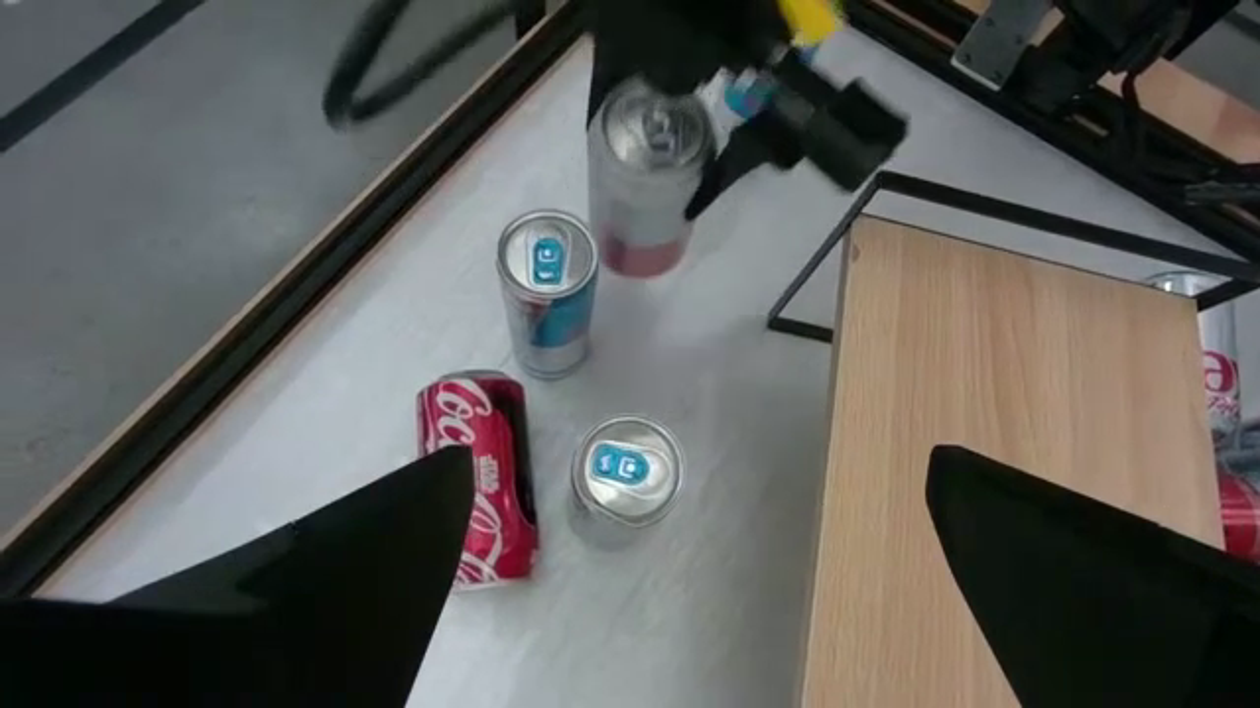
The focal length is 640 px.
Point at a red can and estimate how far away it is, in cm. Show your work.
Position in the image: (469, 406)
Edge pixels: (466, 371), (488, 582)
Size in the image = sqrt((488 - 466)**2 + (582 - 371)**2) = 212 px
True size ~ 11.7 cm
Depth = focal length * true size / size in the image = 640 * 11.7 / 212 = 35.3 cm
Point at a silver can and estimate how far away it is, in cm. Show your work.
Position in the image: (548, 262)
Edge pixels: (503, 294), (593, 294)
Size in the image = 593 - 503 = 90 px
True size ~ 4.6 cm
Depth = focal length * true size / size in the image = 640 * 4.6 / 90 = 32.7 cm
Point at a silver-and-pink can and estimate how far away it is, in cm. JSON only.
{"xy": [1188, 284], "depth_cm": 34.6}
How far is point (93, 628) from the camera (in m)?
0.042
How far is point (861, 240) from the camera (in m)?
0.333
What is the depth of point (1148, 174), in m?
0.541
